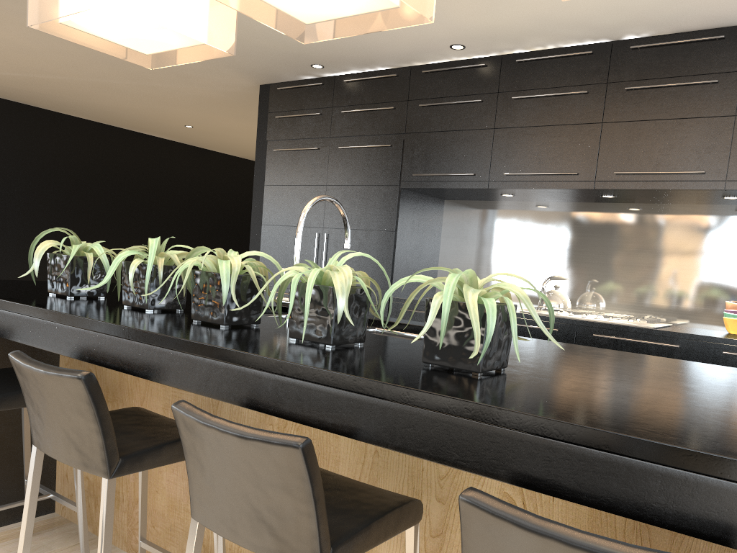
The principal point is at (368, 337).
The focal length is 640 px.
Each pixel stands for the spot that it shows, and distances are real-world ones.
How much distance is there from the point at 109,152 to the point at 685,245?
22.8 feet

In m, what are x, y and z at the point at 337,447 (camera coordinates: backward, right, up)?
(-1.96, -0.09, -0.34)

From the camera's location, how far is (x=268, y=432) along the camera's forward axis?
1172 mm

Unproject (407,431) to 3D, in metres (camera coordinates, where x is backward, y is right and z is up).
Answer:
(-1.12, 0.07, -0.17)

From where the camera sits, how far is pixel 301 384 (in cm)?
126

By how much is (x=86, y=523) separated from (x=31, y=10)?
1.93 meters

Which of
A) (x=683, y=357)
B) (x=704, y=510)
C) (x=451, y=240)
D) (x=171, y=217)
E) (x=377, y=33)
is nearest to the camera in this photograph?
(x=704, y=510)

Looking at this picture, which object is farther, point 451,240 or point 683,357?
point 451,240

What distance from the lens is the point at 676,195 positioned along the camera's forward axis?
3.90 m

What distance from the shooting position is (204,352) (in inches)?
56.3

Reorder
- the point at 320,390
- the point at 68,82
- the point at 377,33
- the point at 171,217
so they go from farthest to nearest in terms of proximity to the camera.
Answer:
1. the point at 171,217
2. the point at 68,82
3. the point at 377,33
4. the point at 320,390

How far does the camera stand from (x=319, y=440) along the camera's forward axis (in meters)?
2.00

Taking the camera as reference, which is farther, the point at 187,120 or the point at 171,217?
the point at 171,217

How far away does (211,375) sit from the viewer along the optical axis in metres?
1.42

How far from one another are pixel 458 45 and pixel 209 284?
124 inches

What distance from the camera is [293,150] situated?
5344mm

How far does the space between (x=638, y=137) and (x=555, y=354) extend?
2571 millimetres

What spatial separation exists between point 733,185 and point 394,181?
2.25m

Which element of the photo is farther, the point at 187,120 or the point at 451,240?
the point at 187,120

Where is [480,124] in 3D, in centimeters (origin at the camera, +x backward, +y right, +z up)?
(-435, 77, 145)

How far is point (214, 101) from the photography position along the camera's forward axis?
634 centimetres

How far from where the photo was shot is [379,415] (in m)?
1.16

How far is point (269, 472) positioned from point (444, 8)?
10.7 ft
